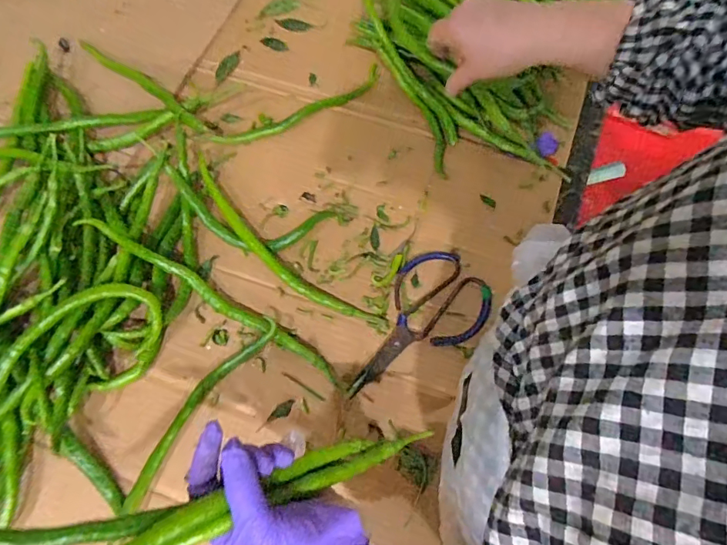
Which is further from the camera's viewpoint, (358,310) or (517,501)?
(358,310)

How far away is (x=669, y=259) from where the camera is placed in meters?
0.205

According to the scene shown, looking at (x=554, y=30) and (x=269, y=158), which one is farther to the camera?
(x=269, y=158)

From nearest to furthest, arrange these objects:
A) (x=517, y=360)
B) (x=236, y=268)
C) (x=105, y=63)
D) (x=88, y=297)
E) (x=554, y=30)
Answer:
(x=517, y=360) → (x=554, y=30) → (x=88, y=297) → (x=236, y=268) → (x=105, y=63)

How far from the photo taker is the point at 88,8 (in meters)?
0.681

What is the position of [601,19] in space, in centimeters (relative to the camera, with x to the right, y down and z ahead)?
(19.7, -20.9, 39.4)

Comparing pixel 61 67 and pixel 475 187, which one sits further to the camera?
pixel 61 67

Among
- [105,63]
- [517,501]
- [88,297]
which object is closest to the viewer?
[517,501]

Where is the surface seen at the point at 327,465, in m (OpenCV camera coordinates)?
(-0.025, 0.136, 0.336)

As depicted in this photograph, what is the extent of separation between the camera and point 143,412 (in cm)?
49.1

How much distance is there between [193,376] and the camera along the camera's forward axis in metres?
0.502

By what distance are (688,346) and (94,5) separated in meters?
0.827

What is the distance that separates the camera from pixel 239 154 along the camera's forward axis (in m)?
0.596

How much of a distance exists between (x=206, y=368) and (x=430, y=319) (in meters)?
0.244

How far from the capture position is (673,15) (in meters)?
0.356

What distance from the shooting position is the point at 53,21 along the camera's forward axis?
2.202 ft

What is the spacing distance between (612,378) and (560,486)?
5.3cm

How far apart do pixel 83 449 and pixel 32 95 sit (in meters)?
0.420

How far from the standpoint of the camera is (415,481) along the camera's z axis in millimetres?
462

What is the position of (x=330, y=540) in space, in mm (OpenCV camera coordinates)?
(-20, 164, 290)

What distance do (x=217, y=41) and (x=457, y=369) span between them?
536mm

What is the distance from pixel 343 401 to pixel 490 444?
0.656 ft

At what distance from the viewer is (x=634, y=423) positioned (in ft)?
0.636
